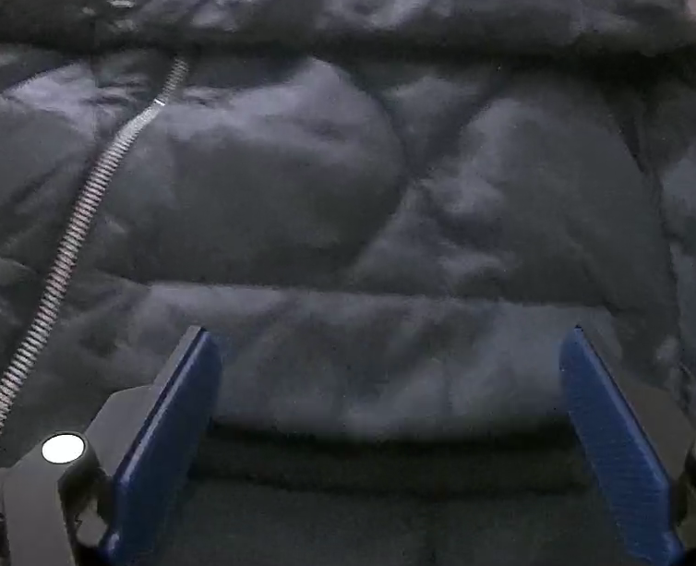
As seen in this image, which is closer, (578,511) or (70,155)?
(578,511)

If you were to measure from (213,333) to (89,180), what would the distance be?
8.8cm

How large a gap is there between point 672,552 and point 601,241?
122mm

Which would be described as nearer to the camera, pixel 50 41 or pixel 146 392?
pixel 146 392

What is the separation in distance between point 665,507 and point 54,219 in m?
0.195

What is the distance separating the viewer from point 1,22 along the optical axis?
263 millimetres

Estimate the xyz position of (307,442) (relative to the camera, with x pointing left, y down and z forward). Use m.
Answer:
(0.010, 0.040, 0.139)

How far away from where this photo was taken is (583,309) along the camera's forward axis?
15.1 centimetres

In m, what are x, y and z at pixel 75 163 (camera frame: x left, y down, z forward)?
(0.104, -0.042, 0.196)

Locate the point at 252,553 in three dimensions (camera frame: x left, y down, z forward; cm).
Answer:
(2.4, 6.8, 12.9)

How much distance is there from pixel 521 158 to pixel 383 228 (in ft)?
0.181

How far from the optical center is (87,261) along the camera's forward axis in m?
0.175

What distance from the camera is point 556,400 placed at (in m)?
0.137

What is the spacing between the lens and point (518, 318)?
15.2 centimetres

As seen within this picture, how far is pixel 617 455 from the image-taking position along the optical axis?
0.082 meters

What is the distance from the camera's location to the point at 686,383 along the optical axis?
0.139 metres

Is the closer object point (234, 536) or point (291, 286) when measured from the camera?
point (234, 536)

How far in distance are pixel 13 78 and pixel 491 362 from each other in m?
0.261

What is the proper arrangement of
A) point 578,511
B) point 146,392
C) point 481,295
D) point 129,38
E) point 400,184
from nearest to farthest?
point 146,392 → point 578,511 → point 481,295 → point 400,184 → point 129,38

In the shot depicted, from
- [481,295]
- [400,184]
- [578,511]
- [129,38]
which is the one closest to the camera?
[578,511]

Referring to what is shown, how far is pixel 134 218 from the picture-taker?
0.182m

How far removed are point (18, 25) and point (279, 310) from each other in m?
0.249

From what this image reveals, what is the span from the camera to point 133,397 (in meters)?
0.093
